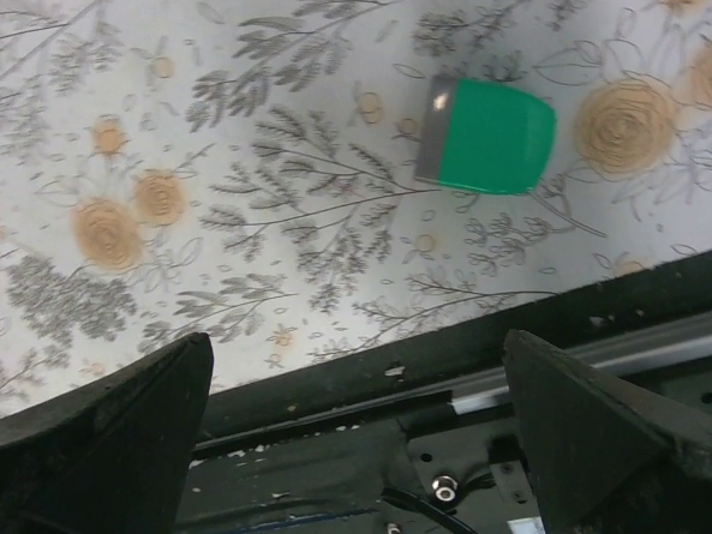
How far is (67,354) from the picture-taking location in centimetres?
32.3

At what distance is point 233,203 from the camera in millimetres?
263

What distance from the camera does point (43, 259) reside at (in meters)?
0.299

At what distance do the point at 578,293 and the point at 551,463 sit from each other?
0.150m

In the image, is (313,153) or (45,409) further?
(313,153)

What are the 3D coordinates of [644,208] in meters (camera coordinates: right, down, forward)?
(0.125, -0.026, 0.224)

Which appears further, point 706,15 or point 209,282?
point 209,282

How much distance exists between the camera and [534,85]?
0.216 metres

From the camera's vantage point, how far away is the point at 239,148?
9.90 inches

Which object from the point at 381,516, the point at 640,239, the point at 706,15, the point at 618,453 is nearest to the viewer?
the point at 618,453

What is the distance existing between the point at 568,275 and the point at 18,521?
0.228 meters

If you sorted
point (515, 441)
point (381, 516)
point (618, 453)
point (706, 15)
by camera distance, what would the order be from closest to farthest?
point (618, 453) → point (706, 15) → point (515, 441) → point (381, 516)

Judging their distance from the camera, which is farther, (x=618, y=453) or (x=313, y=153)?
(x=313, y=153)

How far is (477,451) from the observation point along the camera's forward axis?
10.86 inches

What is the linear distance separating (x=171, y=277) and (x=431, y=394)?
15.7cm

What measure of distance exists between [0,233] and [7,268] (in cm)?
2.2

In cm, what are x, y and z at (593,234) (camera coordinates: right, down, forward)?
(10.7, -1.5, 23.2)

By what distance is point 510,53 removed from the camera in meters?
0.213

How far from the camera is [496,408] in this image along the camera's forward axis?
10.76 inches

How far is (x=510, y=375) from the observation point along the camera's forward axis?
0.474 ft

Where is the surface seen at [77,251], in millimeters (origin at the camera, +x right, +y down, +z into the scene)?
(-157, -9, 293)

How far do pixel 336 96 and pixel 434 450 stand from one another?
0.624 feet

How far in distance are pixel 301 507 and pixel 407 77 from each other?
0.862ft
